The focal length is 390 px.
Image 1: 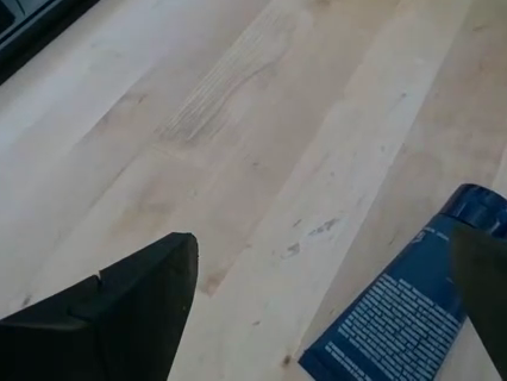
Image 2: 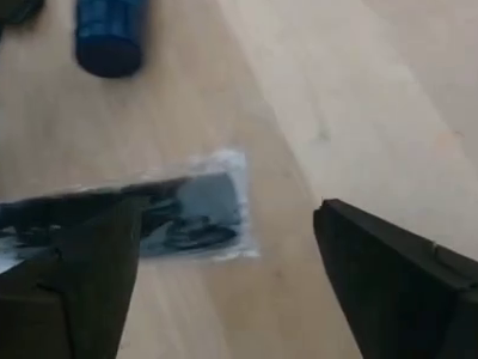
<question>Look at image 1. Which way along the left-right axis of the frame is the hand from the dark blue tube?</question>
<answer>left</answer>
